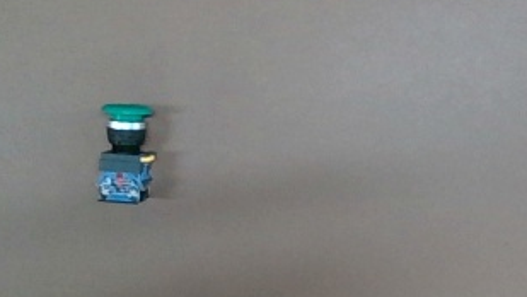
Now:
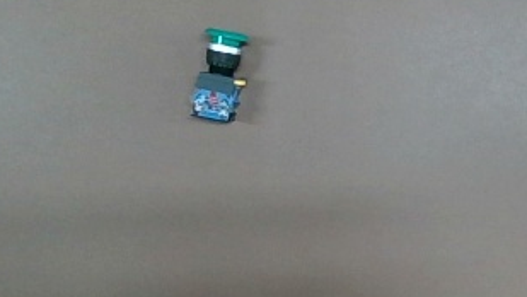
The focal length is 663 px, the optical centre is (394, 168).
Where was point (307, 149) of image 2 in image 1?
[231, 218]
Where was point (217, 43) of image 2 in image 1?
[117, 121]
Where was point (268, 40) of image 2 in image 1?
[174, 107]
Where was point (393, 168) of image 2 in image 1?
[324, 227]
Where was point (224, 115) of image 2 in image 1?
[134, 195]
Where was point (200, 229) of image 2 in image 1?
out of view
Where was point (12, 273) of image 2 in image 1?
out of view
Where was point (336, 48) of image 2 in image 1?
[248, 108]
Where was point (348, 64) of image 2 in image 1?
[263, 123]
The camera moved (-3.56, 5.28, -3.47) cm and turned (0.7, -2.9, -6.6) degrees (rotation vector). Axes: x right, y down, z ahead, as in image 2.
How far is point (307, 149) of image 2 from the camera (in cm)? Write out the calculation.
Match in image 1: (231, 218)
Lens distortion: small
Without the rotation = (231, 218) rotated by (-0.7, 2.9, 6.6) degrees = (261, 209)
Disparity in y = 209 - 149 = 60 px
Pixels from centre = 209 - 168 = 41 px
Depth = (focal length × move down - pixels from centre × move ahead) / disparity = (663 × 5.28 - 41 × (-3.47)) / 60 = (3500.64 - (-142.27)) / 60 = 3642.91 / 60 = 60.7 cm
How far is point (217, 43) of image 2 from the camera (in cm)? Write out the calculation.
Match in image 1: (117, 121)
Lens distortion: small
Without the rotation = (117, 121) rotated by (-0.7, 2.9, 6.6) degrees = (162, 101)
Disparity in y = 101 - 43 = 58 px
Pixels from centre = 101 - 168 = -67 px
Depth = (focal length × move down - pixels from centre × move ahead) / disparity = (663 × 5.28 - (-67) × (-3.47)) / 58 = (3500.64 - 232.49) / 58 = 3268.15 / 58 = 56.3 cm
